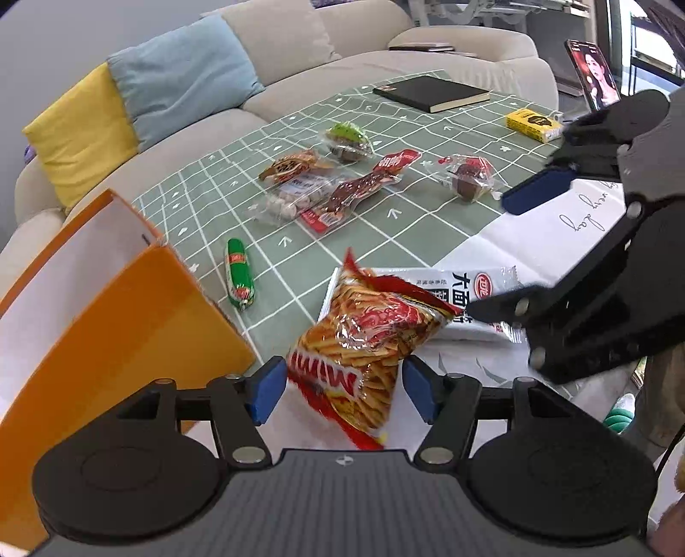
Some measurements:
estimated depth of the white sheet at <535, 240>: 229 millimetres
depth margin the green sausage stick at <239, 274> over the red-and-yellow stick-snack bag at <364, 343>: 132 millimetres
the spot at pixel <458, 385> depth: 93 millimetres
the spot at pixel <441, 83> vs the spot at pixel <255, 253> nearer: The spot at pixel <255, 253>
the spot at pixel <378, 12> observed depth: 1046 millimetres
depth to the spot at pixel <155, 217>: 441 millimetres
farther of the spot at pixel <602, 299> and the spot at pixel <96, 163>: The spot at pixel <96, 163>
